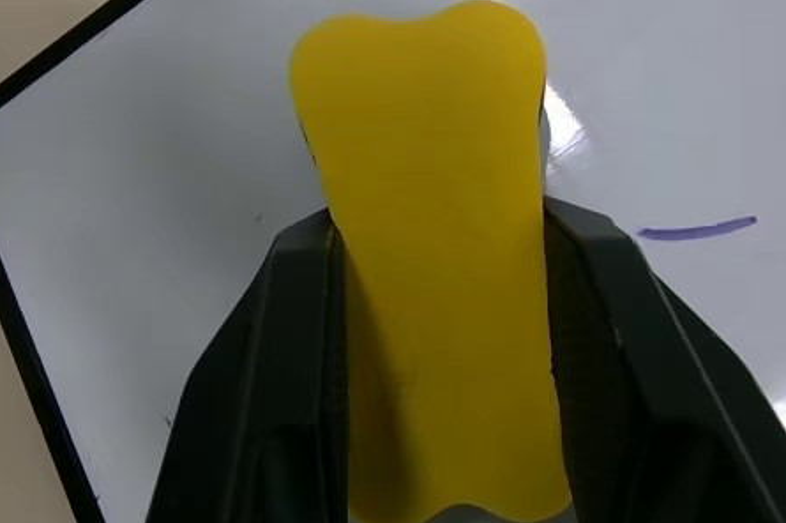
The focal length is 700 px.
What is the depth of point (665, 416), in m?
0.061
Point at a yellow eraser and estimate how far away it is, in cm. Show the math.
Pixel: (423, 99)
Edge pixels: (414, 18), (444, 510)
Apparent size = √((444 − 414)² + (510 − 18)²) = 493 px
Actual size ≈ 6.4 cm
Distance = focal length × actual size ÷ apparent size = 700 × 6.4 ÷ 493 = 9.1 cm
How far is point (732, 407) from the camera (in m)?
0.062
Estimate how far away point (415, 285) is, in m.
0.087
